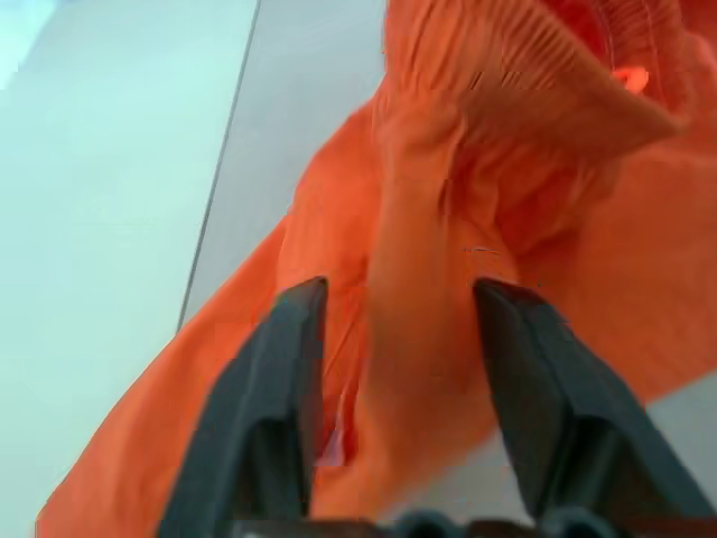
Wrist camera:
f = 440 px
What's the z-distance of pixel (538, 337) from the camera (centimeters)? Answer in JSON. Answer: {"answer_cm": 7.4}
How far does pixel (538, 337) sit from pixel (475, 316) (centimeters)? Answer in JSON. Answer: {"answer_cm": 2.6}
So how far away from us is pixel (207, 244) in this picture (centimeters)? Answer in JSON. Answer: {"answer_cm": 32.8}
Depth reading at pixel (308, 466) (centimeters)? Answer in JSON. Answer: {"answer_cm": 7.1}
